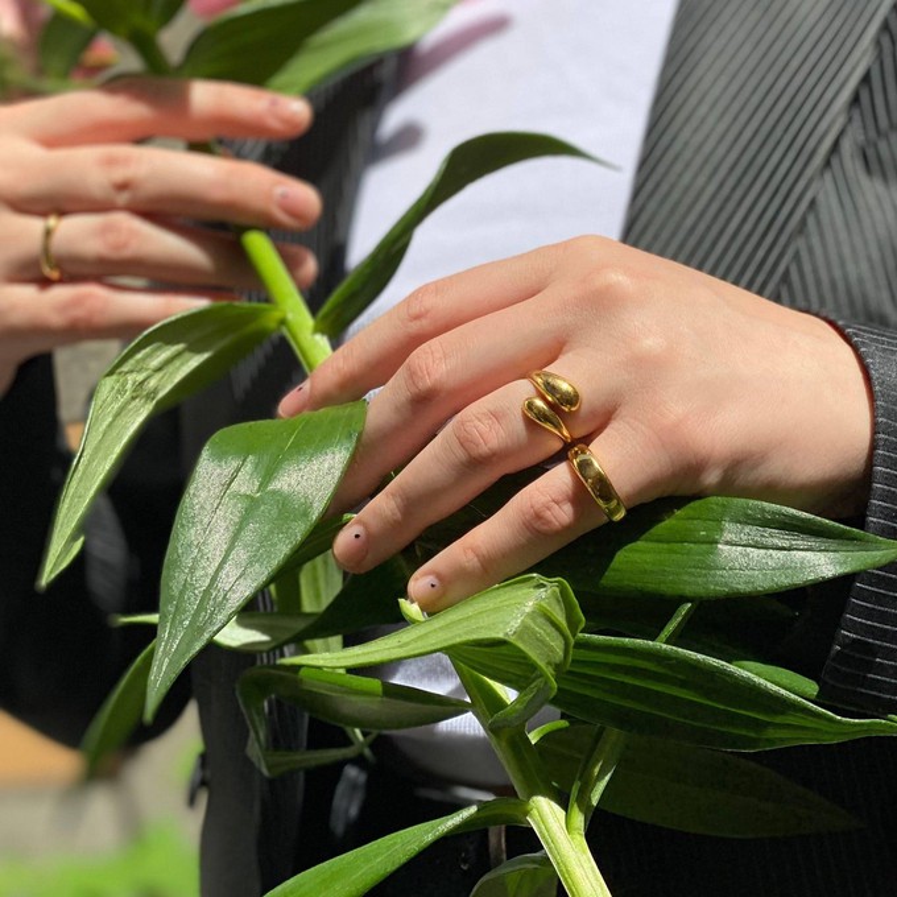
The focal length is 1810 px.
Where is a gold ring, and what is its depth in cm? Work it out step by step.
Position in the image: (552, 402)
Endpoints: (544, 371), (565, 445)
Size in pixels = √((565 - 544)² + (445 - 371)²) = 77 px
True size ≈ 1.7 cm
Distance from the camera = focal length × true size / size in pixels = 1810 × 1.7 / 77 = 40.0 cm
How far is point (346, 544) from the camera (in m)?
0.419
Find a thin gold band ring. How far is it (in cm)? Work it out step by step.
Position in the image: (48, 249)
Endpoints: (49, 215), (49, 280)
Size in pixels = 280 - 215 = 65 px
True size ≈ 2.1 cm
Distance from the camera = focal length × true size / size in pixels = 1810 × 2.1 / 65 = 58.5 cm
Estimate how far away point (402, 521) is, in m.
0.417
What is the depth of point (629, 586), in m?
0.404
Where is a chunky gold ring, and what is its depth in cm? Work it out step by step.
Position in the image: (596, 482)
Endpoints: (573, 446), (621, 519)
Size in pixels = √((621 - 573)² + (519 - 446)²) = 87 px
True size ≈ 1.9 cm
Distance from the camera = focal length × true size / size in pixels = 1810 × 1.9 / 87 = 39.5 cm
